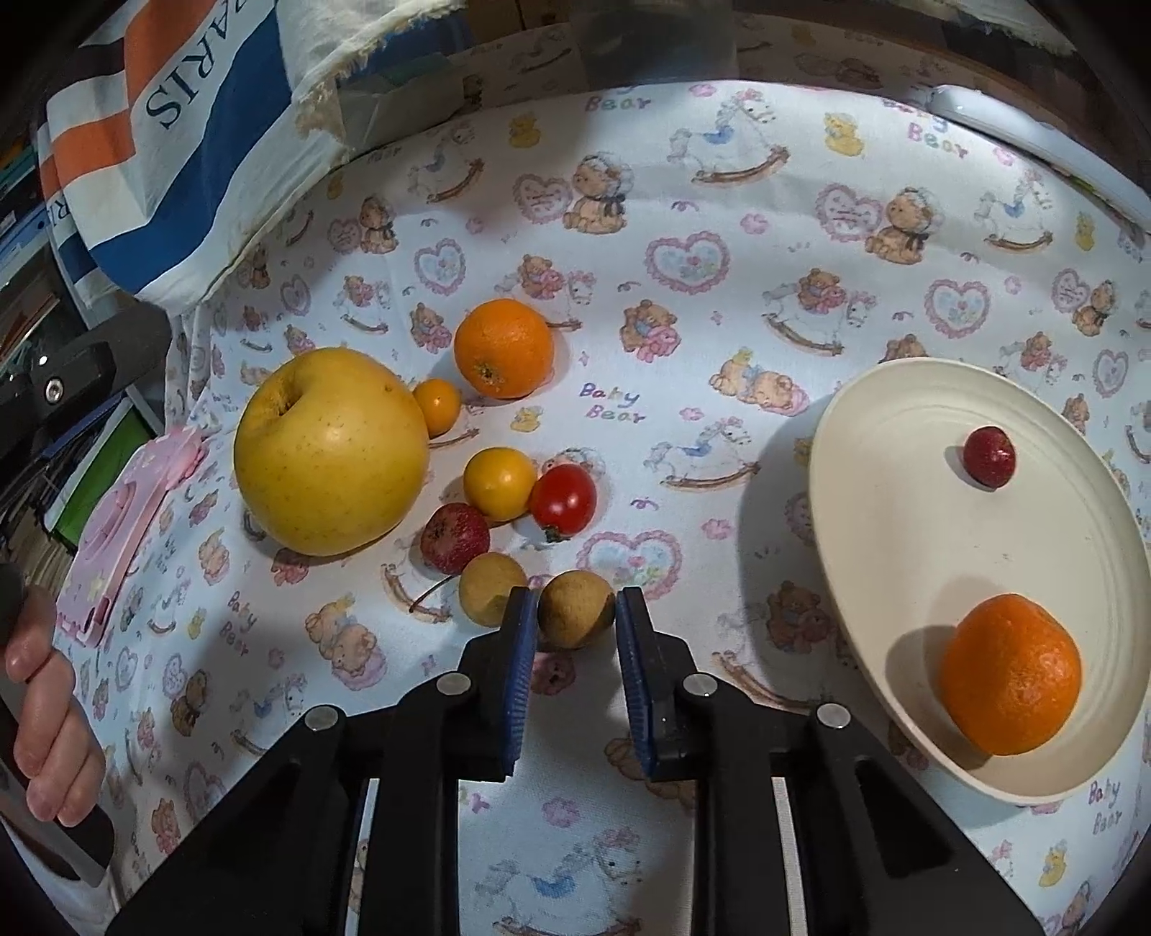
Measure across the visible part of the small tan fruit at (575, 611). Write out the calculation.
Physical size ≈ 2.4 cm
Endpoints: (574, 650), (578, 569)
Size in pixels = √((578 - 574)² + (650 - 569)²) = 81 px
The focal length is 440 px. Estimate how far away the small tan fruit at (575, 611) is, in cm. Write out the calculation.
Distance = focal length · physical size / size in pixels = 440 · 2.4 / 81 = 13.0 cm
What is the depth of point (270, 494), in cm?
12.8
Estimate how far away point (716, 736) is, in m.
0.061
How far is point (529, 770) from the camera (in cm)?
11.1
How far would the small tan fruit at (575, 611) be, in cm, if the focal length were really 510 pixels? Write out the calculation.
Distance = focal length · physical size / size in pixels = 510 · 2.4 / 81 = 15.1 cm
